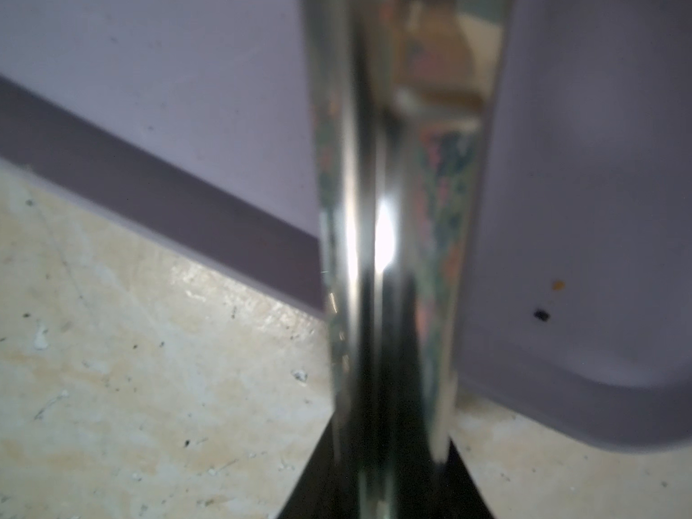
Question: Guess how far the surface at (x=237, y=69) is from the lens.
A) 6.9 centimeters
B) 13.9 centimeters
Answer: A

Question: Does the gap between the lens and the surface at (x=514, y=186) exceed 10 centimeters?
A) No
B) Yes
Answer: A

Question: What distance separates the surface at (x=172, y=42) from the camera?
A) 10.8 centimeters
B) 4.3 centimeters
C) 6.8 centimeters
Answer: C

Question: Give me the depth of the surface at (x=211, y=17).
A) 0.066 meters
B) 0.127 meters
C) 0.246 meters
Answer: A

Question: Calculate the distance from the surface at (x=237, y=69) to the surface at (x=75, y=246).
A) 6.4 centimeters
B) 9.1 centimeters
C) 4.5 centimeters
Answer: A

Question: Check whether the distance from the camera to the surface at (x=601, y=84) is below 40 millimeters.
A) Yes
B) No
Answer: B

